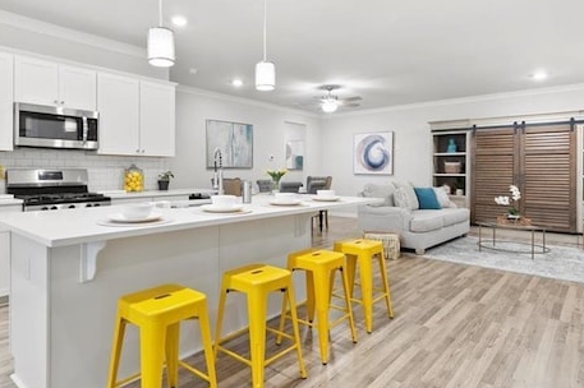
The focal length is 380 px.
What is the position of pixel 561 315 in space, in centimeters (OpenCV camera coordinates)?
(217, 98, 326)

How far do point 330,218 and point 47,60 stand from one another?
6.69 m

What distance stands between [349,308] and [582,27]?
3.88 m

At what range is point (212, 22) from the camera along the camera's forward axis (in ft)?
12.3

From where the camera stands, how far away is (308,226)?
3244mm

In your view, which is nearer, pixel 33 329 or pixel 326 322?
pixel 33 329

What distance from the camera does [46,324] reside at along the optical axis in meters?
1.74

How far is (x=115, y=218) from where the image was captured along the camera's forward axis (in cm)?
182

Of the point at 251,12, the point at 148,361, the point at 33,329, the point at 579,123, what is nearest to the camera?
the point at 148,361

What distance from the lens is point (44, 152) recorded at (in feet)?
12.7

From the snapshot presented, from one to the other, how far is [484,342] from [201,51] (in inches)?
166

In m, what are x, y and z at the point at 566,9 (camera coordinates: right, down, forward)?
(2.53, -1.71, 3.55)

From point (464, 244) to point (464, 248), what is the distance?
1.05 feet

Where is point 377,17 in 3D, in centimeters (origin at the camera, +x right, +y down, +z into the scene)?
(83, -175, 368)

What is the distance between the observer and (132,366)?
2096mm

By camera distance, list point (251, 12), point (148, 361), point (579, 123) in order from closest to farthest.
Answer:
point (148, 361), point (251, 12), point (579, 123)

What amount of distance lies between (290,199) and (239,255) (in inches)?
21.2

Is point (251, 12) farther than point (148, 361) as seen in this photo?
Yes

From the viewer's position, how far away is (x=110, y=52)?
14.1 feet

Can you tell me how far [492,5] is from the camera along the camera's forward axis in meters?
3.45

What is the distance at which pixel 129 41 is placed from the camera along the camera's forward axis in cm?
428

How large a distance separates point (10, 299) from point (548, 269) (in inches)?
206

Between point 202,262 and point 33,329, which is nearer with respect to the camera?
point 33,329
